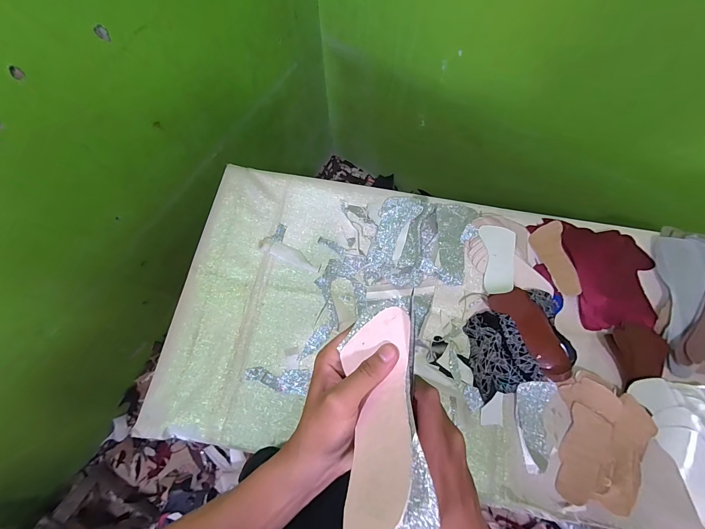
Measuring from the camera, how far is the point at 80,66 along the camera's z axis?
1.920 feet

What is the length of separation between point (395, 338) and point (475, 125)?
1070 millimetres

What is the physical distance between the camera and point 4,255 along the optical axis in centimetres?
63.2

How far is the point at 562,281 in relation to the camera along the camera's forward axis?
2.330 ft

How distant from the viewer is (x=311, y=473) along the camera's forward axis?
0.26 m

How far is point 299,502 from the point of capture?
27.7 cm

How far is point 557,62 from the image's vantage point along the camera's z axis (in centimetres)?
83.7

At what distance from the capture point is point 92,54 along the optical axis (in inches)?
23.09

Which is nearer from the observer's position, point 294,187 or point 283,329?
point 283,329

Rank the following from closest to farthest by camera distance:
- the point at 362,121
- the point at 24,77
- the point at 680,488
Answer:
the point at 24,77 < the point at 680,488 < the point at 362,121

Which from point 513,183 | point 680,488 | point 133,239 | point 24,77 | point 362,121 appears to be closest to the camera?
point 24,77

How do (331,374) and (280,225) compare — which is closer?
(331,374)

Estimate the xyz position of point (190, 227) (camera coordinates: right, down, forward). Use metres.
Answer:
(-0.529, -0.122, 1.072)

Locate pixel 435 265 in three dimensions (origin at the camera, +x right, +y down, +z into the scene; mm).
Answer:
(184, 2, 731)

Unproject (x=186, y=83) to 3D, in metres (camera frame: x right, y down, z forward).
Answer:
(-0.386, -0.420, 0.763)

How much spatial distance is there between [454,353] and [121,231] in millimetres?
860

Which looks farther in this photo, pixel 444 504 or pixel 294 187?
pixel 294 187

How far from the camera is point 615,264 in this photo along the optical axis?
27.66 inches

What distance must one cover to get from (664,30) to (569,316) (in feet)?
2.06

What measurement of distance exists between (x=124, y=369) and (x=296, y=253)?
89.3 centimetres

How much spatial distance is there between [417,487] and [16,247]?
33.34 inches

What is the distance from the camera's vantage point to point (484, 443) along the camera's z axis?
63.3 cm

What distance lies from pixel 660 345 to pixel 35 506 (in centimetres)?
186.1
